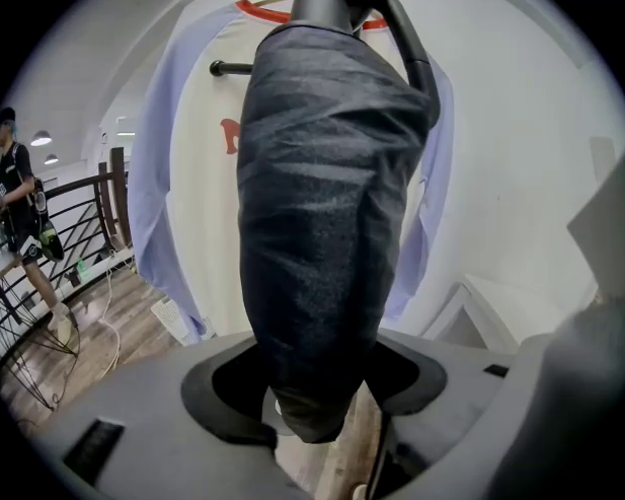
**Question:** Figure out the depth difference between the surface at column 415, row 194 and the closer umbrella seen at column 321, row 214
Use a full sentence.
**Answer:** Measured from the camera, the surface at column 415, row 194 sits behind the umbrella seen at column 321, row 214 by 140 mm.

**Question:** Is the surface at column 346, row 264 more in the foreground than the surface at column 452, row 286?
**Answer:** Yep.

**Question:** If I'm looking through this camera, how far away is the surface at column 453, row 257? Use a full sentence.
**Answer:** The range from the camera to the surface at column 453, row 257 is 361 mm.

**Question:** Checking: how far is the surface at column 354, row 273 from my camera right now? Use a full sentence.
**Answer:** The estimated depth of the surface at column 354, row 273 from the camera is 61 mm.

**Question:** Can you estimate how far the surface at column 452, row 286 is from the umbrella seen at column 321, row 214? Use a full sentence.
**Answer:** A straight line from the umbrella seen at column 321, row 214 to the surface at column 452, row 286 would be 578 mm long.

